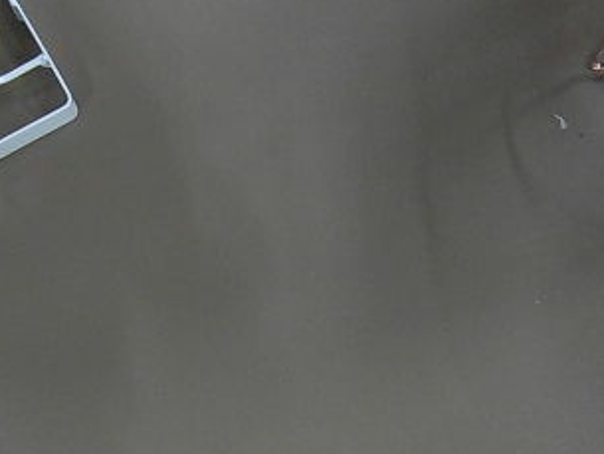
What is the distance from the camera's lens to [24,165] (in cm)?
42.3

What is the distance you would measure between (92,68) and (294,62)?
9.4 cm

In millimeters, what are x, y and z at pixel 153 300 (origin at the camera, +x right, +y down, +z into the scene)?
(-66, 33, 410)

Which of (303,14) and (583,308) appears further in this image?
(303,14)

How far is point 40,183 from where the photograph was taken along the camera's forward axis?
0.42m

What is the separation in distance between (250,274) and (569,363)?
0.488ft

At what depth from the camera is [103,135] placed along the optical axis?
42.9cm

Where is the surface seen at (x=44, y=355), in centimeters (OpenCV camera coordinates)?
(-11.3, 5.7, 40.2)

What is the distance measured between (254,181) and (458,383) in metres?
0.13

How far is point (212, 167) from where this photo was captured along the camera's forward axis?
0.43 metres

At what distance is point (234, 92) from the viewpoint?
1.433ft

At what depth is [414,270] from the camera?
0.42 m

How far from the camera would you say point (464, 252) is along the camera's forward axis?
1.384 feet

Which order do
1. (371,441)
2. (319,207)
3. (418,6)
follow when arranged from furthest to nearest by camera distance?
(418,6) > (319,207) > (371,441)

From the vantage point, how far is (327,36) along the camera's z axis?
446 millimetres

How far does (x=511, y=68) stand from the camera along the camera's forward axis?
0.45 m

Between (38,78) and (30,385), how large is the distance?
141 millimetres

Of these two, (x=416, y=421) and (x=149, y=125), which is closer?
(x=416, y=421)

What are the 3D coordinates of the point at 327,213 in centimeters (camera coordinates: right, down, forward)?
(1.2, -0.6, 42.4)

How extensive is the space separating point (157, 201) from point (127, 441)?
0.11 m

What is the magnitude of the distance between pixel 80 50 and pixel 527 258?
0.23 m

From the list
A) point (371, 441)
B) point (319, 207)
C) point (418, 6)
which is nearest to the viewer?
point (371, 441)

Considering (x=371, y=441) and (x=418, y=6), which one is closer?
(x=371, y=441)
